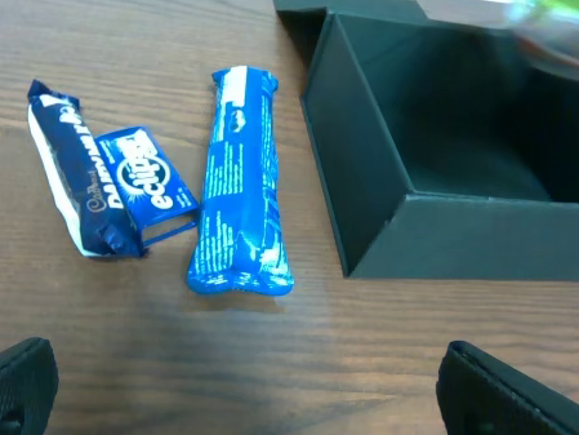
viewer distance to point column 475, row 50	34 centimeters
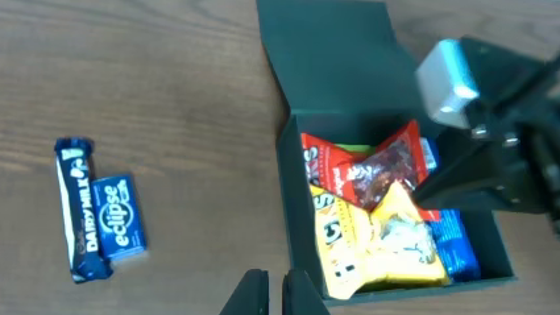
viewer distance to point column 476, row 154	26 centimeters
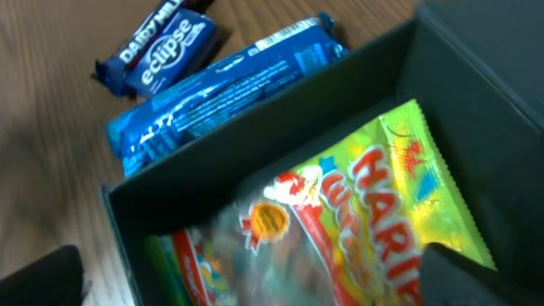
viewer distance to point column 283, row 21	29 centimeters
